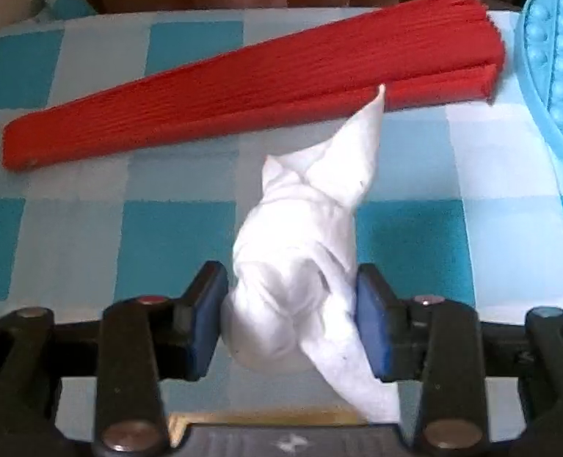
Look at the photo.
What's the z-distance of the spot at pixel (546, 39) from the camera?
1) 0.083 m 2) 0.544 m 3) 0.291 m 4) 0.156 m
Answer:
3
Which has more distance from the camera: the spot at pixel (219, 194) or the spot at pixel (389, 309)?
1) the spot at pixel (389, 309) 2) the spot at pixel (219, 194)
Answer:
2
Find the depth of the spot at pixel (222, 216).
1) 0.163 m 2) 0.265 m
Answer:
2
How far is it from the spot at pixel (219, 194) over to the spot at pixel (546, 39)?
1) 0.216 m 2) 0.109 m
Answer:
1
Distance of the spot at pixel (467, 78) from the lens?
1) 0.275 m 2) 0.458 m
Answer:
1
Can you tell how far the spot at pixel (65, 182) is from the camera?
1) 0.149 m 2) 0.494 m 3) 0.082 m 4) 0.272 m
Answer:
4
